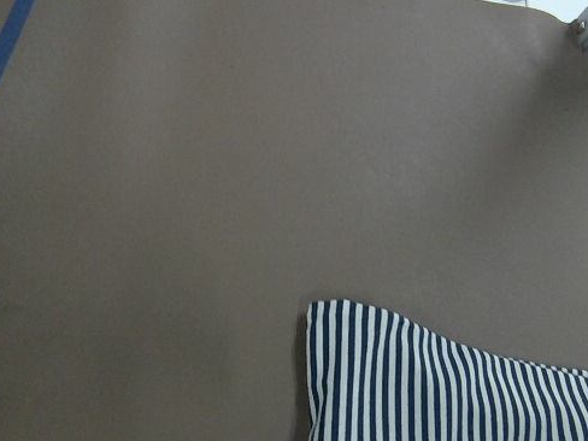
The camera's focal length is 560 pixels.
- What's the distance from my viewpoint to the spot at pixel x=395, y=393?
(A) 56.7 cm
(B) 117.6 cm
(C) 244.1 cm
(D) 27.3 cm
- (D)
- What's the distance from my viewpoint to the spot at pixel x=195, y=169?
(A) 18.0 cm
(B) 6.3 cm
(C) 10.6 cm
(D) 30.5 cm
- (D)
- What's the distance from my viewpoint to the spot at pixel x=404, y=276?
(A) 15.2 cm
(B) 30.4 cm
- (B)
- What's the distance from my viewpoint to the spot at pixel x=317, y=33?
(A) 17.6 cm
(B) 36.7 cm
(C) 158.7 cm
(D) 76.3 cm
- (B)
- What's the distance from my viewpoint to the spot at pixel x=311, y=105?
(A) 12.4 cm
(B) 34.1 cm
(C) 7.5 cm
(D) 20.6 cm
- (B)
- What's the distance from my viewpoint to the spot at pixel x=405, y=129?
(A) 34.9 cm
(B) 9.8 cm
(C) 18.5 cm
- (A)
